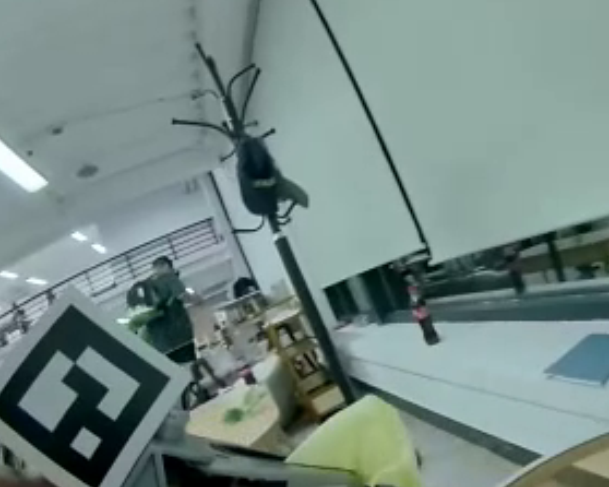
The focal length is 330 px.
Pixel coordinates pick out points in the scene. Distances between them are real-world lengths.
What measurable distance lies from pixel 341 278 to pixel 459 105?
1528 mm

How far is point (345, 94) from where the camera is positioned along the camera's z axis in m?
1.435

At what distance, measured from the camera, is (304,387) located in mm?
2406

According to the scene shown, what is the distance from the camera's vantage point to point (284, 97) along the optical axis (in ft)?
6.880

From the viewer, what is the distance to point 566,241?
4.683 feet

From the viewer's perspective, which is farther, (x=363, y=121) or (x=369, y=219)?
(x=369, y=219)

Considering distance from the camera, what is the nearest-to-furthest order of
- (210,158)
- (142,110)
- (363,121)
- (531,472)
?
(531,472), (363,121), (142,110), (210,158)

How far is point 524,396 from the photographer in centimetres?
64.2

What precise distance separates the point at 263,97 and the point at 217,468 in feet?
8.760

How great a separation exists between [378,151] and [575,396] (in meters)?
1.119

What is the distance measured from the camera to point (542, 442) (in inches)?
24.04

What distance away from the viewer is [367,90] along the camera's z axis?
1273 mm

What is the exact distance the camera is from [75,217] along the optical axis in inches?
142.58

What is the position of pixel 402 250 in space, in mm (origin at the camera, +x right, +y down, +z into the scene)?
(422, 19, 1404)

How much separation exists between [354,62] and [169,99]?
2.412m

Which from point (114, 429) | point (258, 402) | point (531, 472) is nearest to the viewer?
point (114, 429)

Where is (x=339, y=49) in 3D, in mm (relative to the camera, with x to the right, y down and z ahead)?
(117, -819, 1360)

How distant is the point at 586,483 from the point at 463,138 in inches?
35.27

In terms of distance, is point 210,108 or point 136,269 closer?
point 210,108

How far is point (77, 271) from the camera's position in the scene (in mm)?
4070

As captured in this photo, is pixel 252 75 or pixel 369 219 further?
pixel 252 75

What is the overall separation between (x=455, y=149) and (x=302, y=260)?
215.8cm

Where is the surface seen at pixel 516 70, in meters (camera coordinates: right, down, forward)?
(0.464, -0.433, 0.667)
